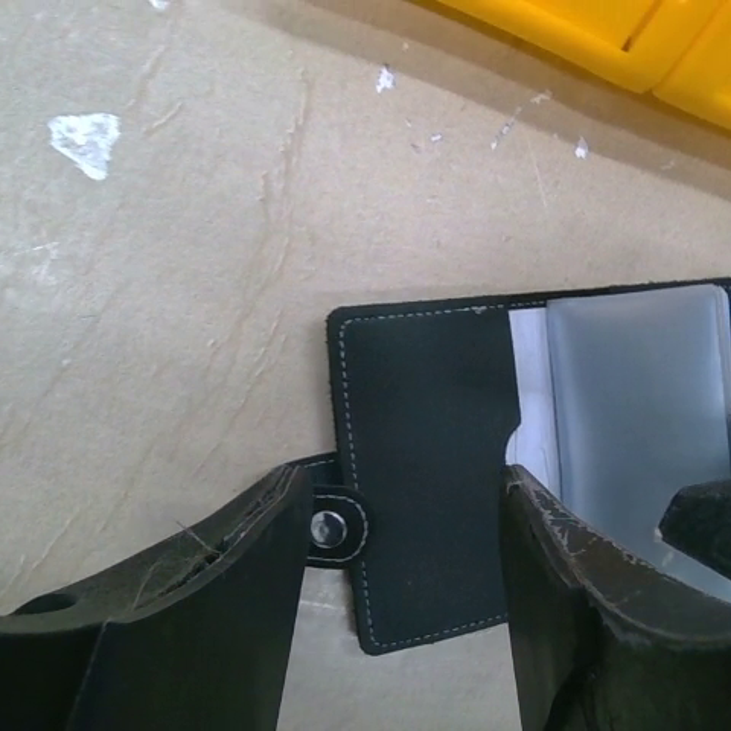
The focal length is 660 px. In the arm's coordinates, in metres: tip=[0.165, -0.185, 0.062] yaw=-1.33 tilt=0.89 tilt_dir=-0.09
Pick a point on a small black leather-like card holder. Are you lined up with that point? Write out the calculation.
Small black leather-like card holder: at (419, 354)
Where the gripper would land if lowered vertically: (350, 457)
Gap right in the picture: about 0.021 m
Gap up in the picture: about 0.030 m
Picture right, in the arm's axes = (cos(yaw), sin(yaw)) = (cos(-1.33), sin(-1.33)) = (0.238, -0.971)
Picture up, in the arm's axes = (-sin(yaw), cos(yaw)) = (0.971, 0.238)
Move = gap right * picture right + gap up * picture up = 0.021 * (0.238, -0.971) + 0.030 * (0.971, 0.238) = (0.034, -0.013) m
New position = tip + move = (0.165, -0.185) + (0.034, -0.013) = (0.199, -0.198) m
Length of the move = sqrt(0.034^2 + (-0.013)^2) = 0.036 m
Lined up (within 0.02 m)? 0.036 >= 0.02, so no
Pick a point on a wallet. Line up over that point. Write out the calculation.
Wallet: at (580, 384)
Where the gripper would land if lowered vertically: (350, 457)
Gap right in the picture: about 0.077 m
Gap up in the picture: about 0.021 m
Picture right, in the arm's axes = (cos(yaw), sin(yaw)) = (cos(-1.33), sin(-1.33)) = (0.238, -0.971)
Picture up, in the arm's axes = (-sin(yaw), cos(yaw)) = (0.971, 0.238)
Move = gap right * picture right + gap up * picture up = 0.077 * (0.238, -0.971) + 0.021 * (0.971, 0.238) = (0.039, -0.070) m
New position = tip + move = (0.165, -0.185) + (0.039, -0.070) = (0.204, -0.255) m
Length of the move = sqrt(0.039^2 + (-0.070)^2) = 0.080 m
Lined up to begin with (within 0.02 m)? 0.080 >= 0.02, so no
